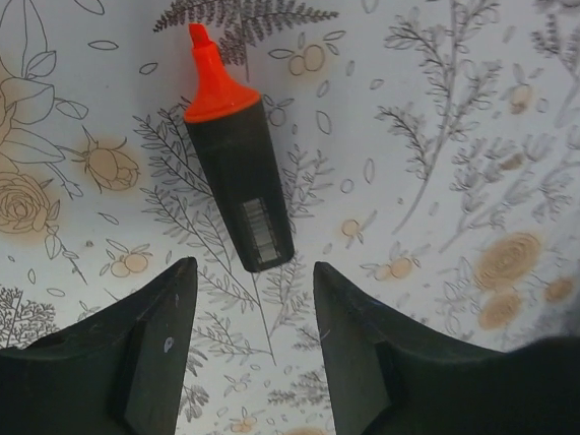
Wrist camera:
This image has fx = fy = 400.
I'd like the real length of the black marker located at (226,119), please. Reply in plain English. I'd say 9.9 centimeters.
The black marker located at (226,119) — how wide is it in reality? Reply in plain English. 2.6 centimeters
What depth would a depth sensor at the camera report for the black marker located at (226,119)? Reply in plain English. Maybe 13.1 centimeters.
